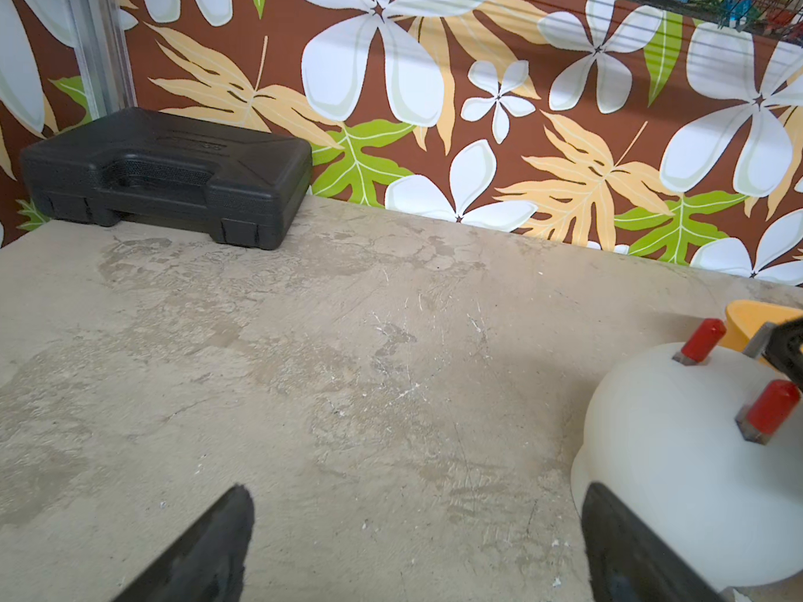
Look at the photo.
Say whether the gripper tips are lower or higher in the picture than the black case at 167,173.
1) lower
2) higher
1

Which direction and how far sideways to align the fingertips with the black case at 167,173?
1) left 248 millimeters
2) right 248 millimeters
1

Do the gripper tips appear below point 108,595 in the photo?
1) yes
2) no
2

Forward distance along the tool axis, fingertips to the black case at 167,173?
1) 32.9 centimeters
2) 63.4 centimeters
1

